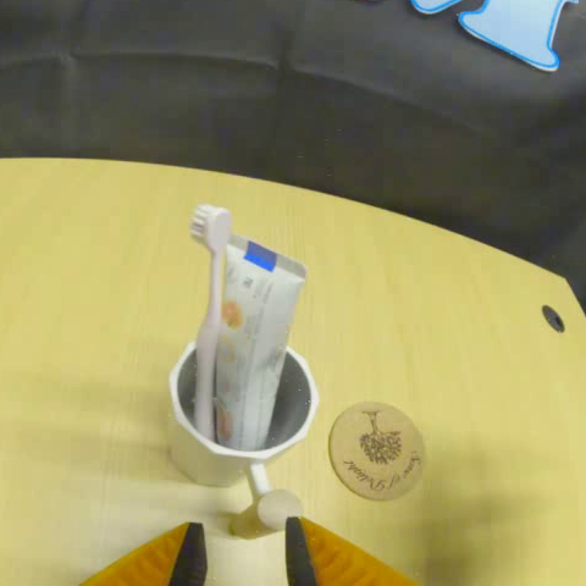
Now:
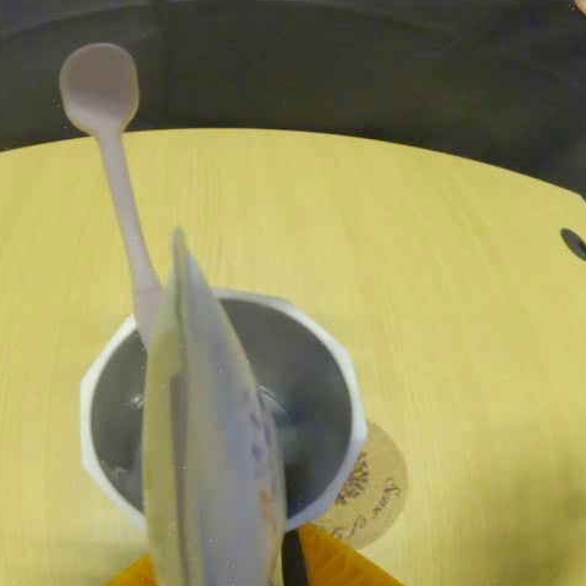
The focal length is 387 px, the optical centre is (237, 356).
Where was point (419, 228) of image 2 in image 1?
[439, 290]
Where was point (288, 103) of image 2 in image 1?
[355, 179]
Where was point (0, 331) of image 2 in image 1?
[129, 303]
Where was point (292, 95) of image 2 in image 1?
[360, 174]
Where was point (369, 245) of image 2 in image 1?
[405, 297]
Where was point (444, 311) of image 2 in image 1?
[452, 349]
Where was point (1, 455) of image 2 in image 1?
[122, 397]
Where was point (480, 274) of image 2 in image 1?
[479, 328]
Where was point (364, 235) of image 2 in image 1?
[402, 289]
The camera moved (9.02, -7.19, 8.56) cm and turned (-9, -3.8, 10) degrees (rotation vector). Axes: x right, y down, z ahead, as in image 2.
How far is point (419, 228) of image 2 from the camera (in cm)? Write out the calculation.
Same point in image 1: (439, 290)
Lens distortion: too large to triangulate
Depth ≈ 31.4 cm
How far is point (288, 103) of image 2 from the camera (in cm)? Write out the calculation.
Same point in image 1: (355, 179)
Lens distortion: too large to triangulate
Depth ≈ 37.3 cm
